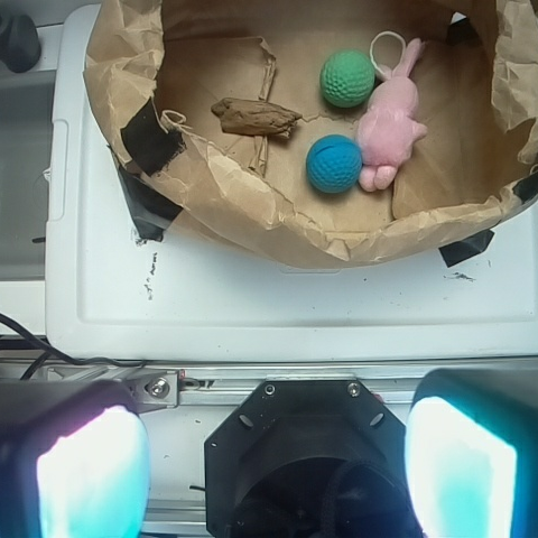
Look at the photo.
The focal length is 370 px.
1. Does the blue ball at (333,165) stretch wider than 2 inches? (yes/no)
No
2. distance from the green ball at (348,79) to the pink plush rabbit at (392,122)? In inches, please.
Approx. 1.9 inches
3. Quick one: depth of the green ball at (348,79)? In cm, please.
Approx. 26.2 centimetres
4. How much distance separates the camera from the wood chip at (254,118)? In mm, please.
Approx. 278 millimetres
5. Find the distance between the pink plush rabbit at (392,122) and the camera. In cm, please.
Approx. 25.0 centimetres
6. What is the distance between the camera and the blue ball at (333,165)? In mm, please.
Approx. 257 millimetres
